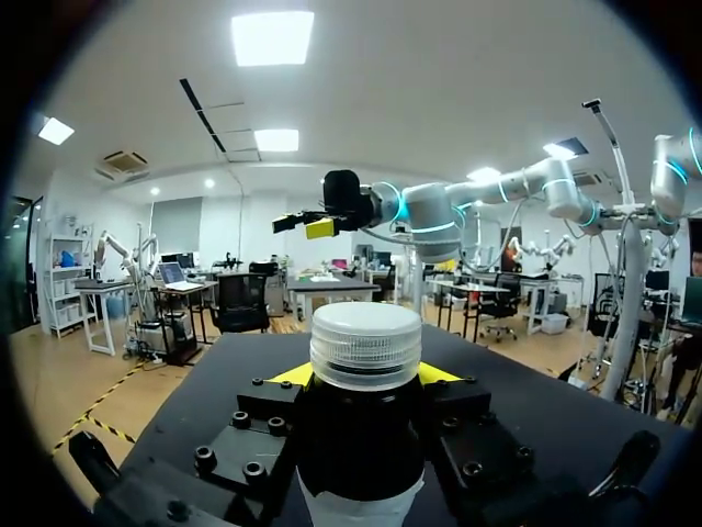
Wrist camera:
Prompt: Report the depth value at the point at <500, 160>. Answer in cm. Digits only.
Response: 249.0

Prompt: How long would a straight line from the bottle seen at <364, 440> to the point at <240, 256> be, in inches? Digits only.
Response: 157.3

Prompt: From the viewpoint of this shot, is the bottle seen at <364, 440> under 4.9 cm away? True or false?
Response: False.

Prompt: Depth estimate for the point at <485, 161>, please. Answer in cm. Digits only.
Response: 261.0

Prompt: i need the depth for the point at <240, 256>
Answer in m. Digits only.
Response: 3.532

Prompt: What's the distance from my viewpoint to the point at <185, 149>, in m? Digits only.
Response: 1.874

